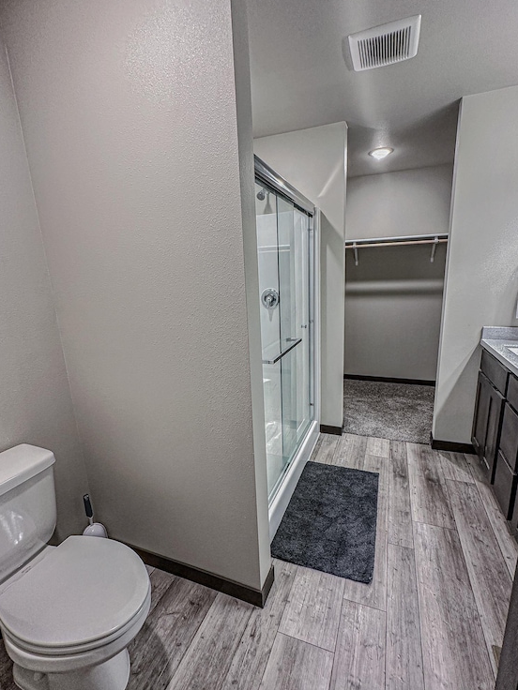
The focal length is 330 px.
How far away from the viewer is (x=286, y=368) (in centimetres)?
235

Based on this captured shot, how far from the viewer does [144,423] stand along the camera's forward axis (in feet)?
4.89

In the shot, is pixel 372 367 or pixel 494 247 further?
pixel 372 367

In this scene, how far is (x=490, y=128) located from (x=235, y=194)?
208 centimetres

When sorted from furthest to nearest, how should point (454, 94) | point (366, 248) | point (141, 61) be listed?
point (366, 248) > point (454, 94) > point (141, 61)

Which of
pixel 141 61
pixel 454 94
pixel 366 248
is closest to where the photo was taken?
pixel 141 61

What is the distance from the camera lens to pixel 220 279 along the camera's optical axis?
3.92 feet

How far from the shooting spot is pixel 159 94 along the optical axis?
45.1 inches

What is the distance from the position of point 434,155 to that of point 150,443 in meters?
3.54

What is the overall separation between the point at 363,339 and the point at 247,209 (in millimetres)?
3457

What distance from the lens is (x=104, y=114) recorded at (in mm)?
1237

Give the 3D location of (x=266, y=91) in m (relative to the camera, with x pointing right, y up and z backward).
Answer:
(0.05, 1.55, -2.05)

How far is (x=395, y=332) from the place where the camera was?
411cm

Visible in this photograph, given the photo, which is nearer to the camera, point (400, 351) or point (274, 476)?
point (274, 476)

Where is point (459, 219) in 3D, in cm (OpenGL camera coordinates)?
(139, 87, -228)

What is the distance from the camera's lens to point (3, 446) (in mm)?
1388

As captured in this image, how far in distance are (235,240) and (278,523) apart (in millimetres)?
1621

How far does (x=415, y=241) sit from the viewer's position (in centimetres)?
345

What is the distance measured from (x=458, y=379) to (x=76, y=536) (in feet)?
8.45

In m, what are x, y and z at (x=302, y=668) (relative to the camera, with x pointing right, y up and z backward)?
(0.16, -1.21, -1.22)

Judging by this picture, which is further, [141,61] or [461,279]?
[461,279]

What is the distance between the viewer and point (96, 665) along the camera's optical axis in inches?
38.6

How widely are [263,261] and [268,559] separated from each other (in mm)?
1592
